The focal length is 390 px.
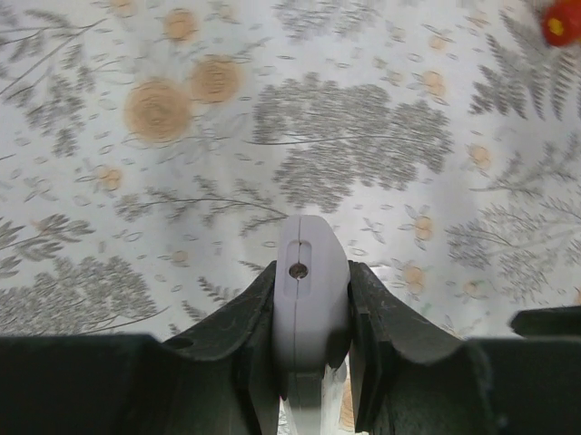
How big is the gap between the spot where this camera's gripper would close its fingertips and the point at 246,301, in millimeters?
51

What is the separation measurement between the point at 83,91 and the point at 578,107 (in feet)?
1.075

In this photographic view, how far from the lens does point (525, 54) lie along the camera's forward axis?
0.249 meters

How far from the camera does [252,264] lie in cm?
26.2

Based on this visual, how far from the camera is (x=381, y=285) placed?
0.113 metres

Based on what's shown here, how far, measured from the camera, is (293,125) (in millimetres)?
254

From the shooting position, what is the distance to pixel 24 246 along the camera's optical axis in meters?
0.262

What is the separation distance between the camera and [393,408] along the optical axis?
59mm

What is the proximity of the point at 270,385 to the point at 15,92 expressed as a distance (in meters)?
0.257

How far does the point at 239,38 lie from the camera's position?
0.822 feet

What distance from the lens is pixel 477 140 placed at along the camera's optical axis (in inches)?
10.00

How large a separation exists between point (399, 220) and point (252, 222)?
98mm

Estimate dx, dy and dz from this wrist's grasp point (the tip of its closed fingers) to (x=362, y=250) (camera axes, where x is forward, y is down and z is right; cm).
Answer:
(11.2, 0.2, 3.7)

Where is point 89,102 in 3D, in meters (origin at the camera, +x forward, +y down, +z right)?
(0.255, -0.071, -0.124)

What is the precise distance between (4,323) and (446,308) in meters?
0.292

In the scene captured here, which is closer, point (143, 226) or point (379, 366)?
point (379, 366)

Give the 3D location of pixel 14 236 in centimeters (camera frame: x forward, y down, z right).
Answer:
(26.2, 1.2, -17.3)

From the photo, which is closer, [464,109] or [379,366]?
[379,366]

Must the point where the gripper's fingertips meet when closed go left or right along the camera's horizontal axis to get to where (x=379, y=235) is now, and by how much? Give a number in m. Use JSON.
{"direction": "right", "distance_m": 0.048}

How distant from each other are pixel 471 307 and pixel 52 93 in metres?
0.308

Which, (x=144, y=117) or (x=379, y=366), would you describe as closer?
(x=379, y=366)

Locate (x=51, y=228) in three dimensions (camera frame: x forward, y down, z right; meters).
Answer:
(0.261, 0.007, -0.151)

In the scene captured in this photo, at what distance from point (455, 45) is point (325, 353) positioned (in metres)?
0.234

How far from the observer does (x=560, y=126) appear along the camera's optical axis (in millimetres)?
253

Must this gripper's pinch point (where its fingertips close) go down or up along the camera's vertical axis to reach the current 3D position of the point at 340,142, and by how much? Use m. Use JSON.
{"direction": "up", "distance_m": 0.069}
